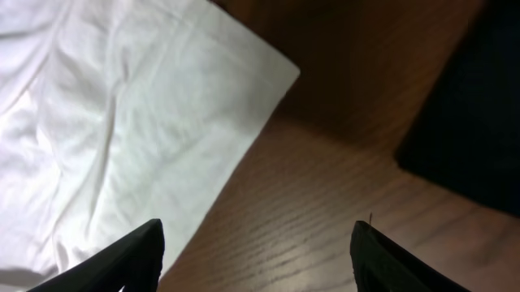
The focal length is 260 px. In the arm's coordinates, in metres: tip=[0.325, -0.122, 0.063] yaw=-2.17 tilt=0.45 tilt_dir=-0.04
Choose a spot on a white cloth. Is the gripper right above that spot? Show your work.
White cloth: at (145, 85)
Spot straight below the gripper: (287, 194)
Gap right in the picture ≈ -0.102 m
Gap up in the picture ≈ 0.073 m
Picture right, in the arm's axes = (cos(yaw), sin(yaw)) = (cos(-2.17), sin(-2.17)) = (-0.564, -0.826)
Picture up, in the arm's axes = (-sin(yaw), cos(yaw)) = (0.826, -0.564)
Move = gap right × picture right + gap up × picture up = -0.102 × (-0.564, -0.826) + 0.073 × (0.826, -0.564) = (0.118, 0.043) m
New position = tip + move = (0.325, -0.122) + (0.118, 0.043) = (0.443, -0.079) m
Distance to move = √(0.118² + 0.043²) = 0.126 m
Lined up (within 0.02 m)? 0.126 ≥ 0.02, so no
